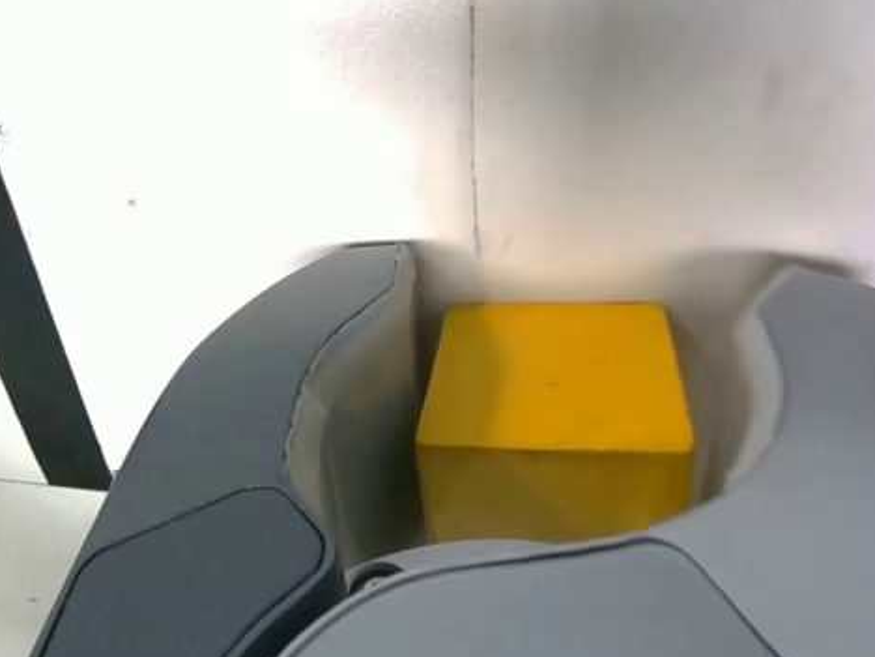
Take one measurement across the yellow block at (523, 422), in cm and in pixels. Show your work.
True size ≈ 4.0 cm
Edge pixels: (421, 422), (688, 422)
Apparent size = 688 - 421 = 267 px
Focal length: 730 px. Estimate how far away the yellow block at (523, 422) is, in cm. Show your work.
Distance from the camera = focal length * true size / apparent size = 730 * 4.0 / 267 = 10.9 cm
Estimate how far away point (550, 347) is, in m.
0.125
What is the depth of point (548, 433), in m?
0.109
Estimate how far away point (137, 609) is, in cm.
6.7
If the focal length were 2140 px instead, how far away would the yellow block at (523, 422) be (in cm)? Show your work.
Distance from the camera = focal length * true size / apparent size = 2140 * 4.0 / 267 = 32.1 cm
